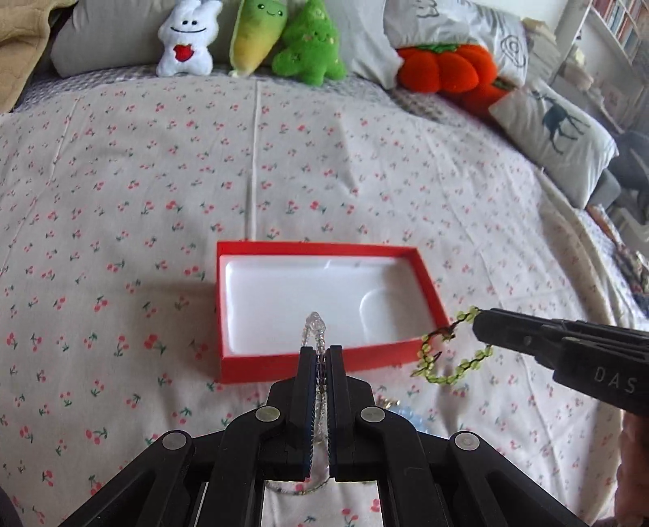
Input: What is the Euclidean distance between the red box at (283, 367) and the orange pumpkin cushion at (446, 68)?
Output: 0.849 m.
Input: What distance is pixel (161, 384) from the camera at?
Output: 0.189 m.
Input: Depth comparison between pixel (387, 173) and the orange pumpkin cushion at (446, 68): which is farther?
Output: The orange pumpkin cushion at (446, 68).
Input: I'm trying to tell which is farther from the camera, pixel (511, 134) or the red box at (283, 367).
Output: Pixel (511, 134).
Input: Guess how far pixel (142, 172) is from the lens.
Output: 0.300 m.
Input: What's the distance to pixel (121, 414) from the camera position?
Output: 0.164 m.
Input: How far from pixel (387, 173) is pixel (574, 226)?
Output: 0.429 m.
